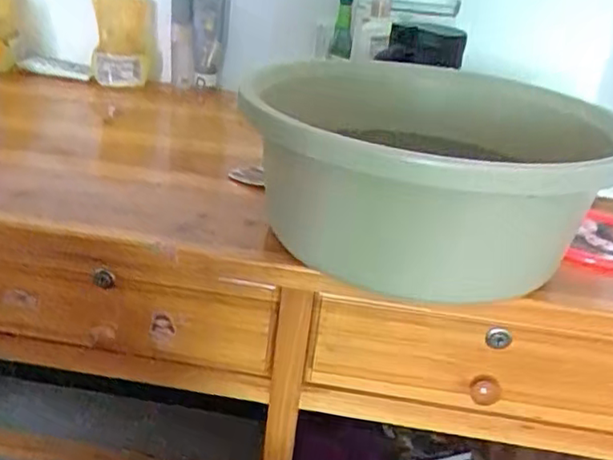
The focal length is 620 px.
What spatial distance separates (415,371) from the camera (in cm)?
59.2

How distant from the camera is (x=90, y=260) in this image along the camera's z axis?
0.572 m

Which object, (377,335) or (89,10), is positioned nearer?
(377,335)

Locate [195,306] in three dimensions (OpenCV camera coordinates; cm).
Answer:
(-10.5, 7.3, 58.1)

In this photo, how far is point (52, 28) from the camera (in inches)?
39.98

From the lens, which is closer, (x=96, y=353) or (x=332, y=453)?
(x=96, y=353)

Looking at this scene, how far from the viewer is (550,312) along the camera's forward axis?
1.772 feet

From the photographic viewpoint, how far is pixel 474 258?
53.1cm

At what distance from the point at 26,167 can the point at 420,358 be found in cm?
48.1

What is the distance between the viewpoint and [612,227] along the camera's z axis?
0.679m

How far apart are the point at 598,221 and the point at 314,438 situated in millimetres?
521

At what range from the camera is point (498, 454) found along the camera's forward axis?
101.0 centimetres

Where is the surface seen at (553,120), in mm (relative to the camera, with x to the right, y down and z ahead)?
(248, -110, 636)

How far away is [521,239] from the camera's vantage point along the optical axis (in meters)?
0.490

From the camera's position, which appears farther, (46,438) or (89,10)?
(46,438)

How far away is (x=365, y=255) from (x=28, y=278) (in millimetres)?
330

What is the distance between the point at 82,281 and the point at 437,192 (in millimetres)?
353

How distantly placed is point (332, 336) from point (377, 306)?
0.057 meters

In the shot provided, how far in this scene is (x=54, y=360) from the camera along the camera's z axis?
640 millimetres

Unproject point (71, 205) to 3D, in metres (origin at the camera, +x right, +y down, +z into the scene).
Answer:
(-0.241, -0.025, 0.623)

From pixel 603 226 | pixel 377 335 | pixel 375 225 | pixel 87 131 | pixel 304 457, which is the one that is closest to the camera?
pixel 375 225

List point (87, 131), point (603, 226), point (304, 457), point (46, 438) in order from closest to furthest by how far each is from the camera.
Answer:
point (603, 226) < point (87, 131) < point (304, 457) < point (46, 438)

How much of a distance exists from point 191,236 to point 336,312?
15.2 cm
